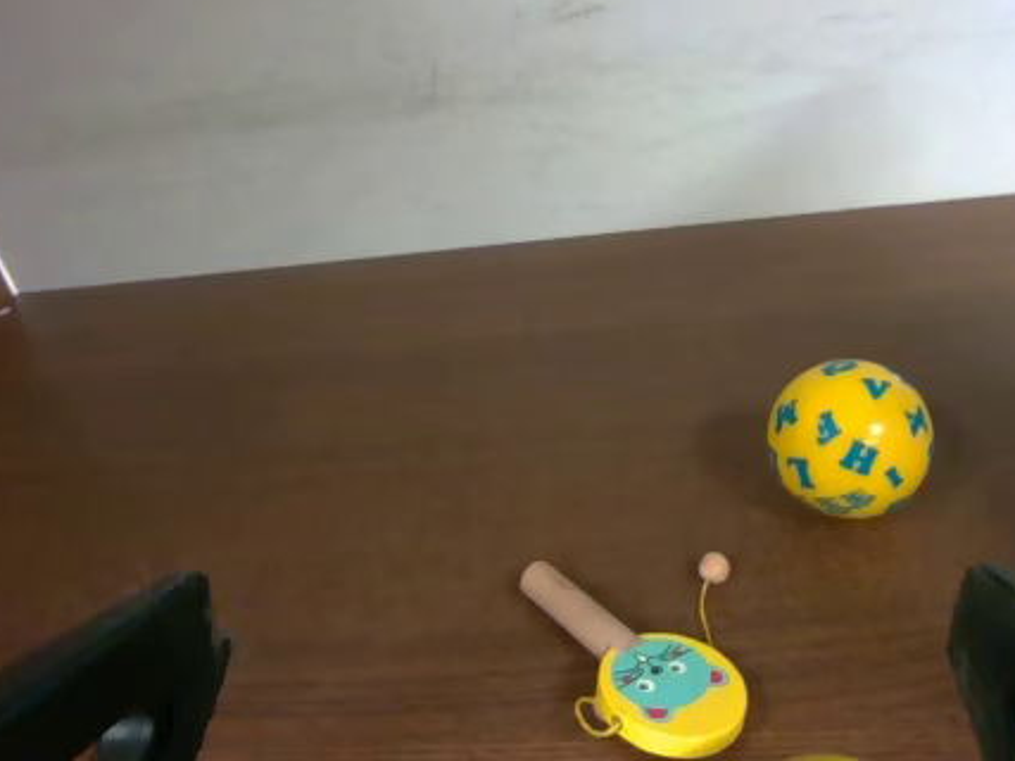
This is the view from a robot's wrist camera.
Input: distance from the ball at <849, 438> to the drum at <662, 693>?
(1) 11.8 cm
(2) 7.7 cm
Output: (1)
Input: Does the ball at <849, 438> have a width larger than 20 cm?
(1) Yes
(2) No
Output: (2)
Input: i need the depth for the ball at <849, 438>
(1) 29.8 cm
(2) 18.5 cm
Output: (1)
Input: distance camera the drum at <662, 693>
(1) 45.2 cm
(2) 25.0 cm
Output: (2)
